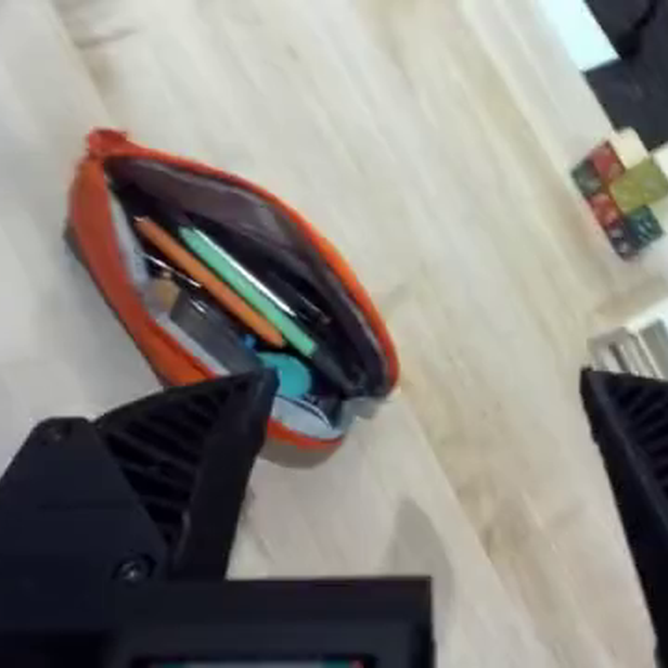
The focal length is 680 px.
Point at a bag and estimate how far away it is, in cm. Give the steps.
Pixel: (145, 195)
Edges: (69, 213), (398, 378)
Apparent size = √((398 - 69)² + (378 - 213)²) = 368 px
True size ≈ 21.8 cm
Distance from the camera = focal length · true size / apparent size = 680 · 21.8 / 368 = 40.3 cm
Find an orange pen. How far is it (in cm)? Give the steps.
Pixel: (153, 232)
Edges: (136, 218), (282, 346)
Apparent size = √((282 - 136)² + (346 - 218)²) = 194 px
True size ≈ 11.6 cm
Distance from the camera = focal length · true size / apparent size = 680 · 11.6 / 194 = 40.7 cm
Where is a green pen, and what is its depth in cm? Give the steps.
Pixel: (212, 253)
Edges: (182, 226), (355, 390)
Apparent size = √((355 - 182)² + (390 - 226)²) = 238 px
True size ≈ 14.7 cm
Distance from the camera = focal length · true size / apparent size = 680 · 14.7 / 238 = 42.0 cm
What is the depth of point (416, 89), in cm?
56.6
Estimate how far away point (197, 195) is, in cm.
39.7
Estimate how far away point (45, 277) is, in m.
0.42
